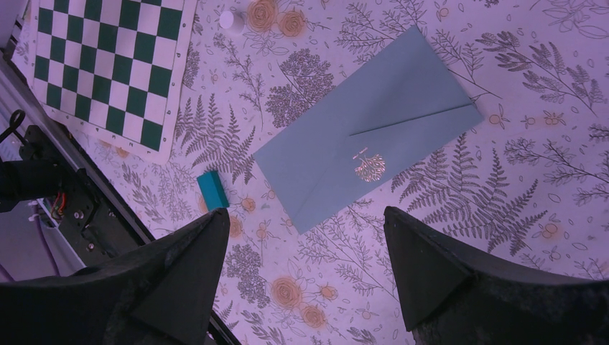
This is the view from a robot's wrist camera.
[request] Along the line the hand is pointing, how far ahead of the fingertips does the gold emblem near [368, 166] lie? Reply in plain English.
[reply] Looking down the gripper's axis, the fingertips are behind the gold emblem near [368, 166] by 13.2 centimetres.
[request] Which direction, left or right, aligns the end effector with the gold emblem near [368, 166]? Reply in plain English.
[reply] To reach the gold emblem near [368, 166], the hand has to go right.
